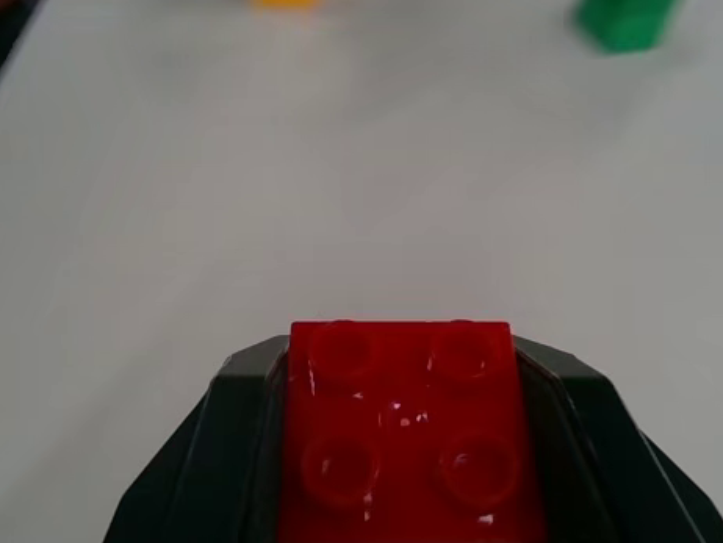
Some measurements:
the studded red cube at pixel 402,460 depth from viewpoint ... 76 mm.
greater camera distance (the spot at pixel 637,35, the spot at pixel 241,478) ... The spot at pixel 637,35.
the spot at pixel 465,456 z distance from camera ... 75 mm.
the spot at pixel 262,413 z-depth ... 70 mm.
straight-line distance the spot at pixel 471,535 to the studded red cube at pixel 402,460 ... 12 mm.
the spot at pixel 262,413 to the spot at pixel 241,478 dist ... 10 mm.
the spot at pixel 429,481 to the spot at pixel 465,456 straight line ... 5 mm.
